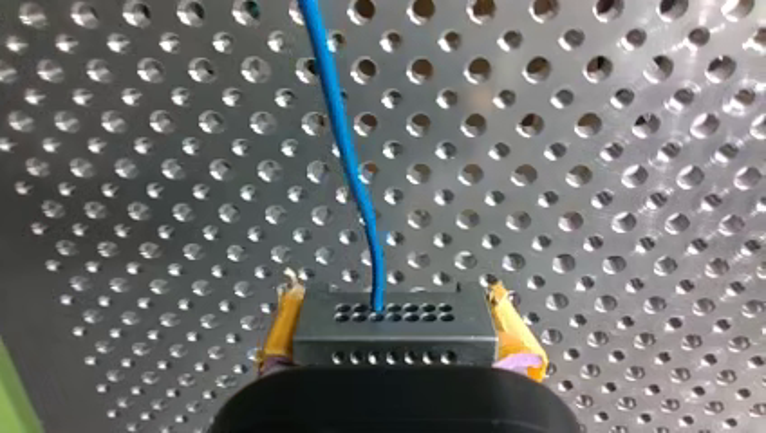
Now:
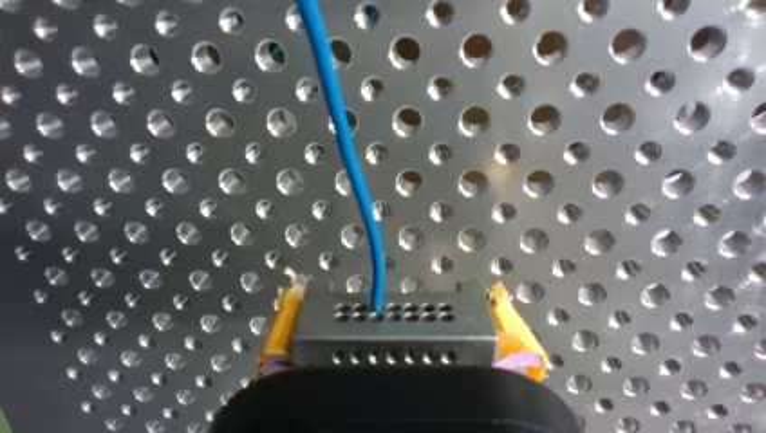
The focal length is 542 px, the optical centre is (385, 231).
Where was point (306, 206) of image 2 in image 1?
[279, 147]
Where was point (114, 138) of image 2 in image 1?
[110, 83]
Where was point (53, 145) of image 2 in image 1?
[55, 88]
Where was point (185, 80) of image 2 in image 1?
[173, 32]
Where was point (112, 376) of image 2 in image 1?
[106, 303]
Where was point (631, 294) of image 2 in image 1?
[554, 224]
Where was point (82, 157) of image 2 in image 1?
[80, 101]
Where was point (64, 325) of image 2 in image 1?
[62, 256]
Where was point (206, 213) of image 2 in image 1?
[192, 153]
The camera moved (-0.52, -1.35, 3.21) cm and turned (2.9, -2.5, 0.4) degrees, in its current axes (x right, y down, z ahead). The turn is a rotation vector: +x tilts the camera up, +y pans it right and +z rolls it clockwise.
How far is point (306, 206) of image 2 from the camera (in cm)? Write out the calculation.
Match in image 1: (279, 147)
Lens distortion: small
With the camera's turn undone = (279, 147) rotated by (-2.9, 2.5, -0.4) degrees = (303, 176)
Disparity in y = 176 - 206 = -30 px
Pixels from centre = 176 - 231 = -55 px
Depth = (focal length * move down - pixels from centre * move ahead) / disparity = (542 * (-1.35) - (-55) * 3.21) / (-30) = (-731.7 - (-176.55)) / (-30) = -555.15 / (-30) = 18.5 cm
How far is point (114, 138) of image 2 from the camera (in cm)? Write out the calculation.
Match in image 1: (110, 83)
Lens distortion: small
With the camera's turn undone = (110, 83) rotated by (-2.9, 2.5, -0.4) degrees = (141, 117)
Disparity in x = 141 - 114 = 27 px
Pixels from centre = 141 - 385 = -244 px
Depth = (focal length * move right - pixels from centre * move ahead) / disparity = (542 * (-0.52) - (-244) * 3.21) / 27 = (-281.84 - (-783.24)) / 27 = 501.4 / 27 = 18.6 cm
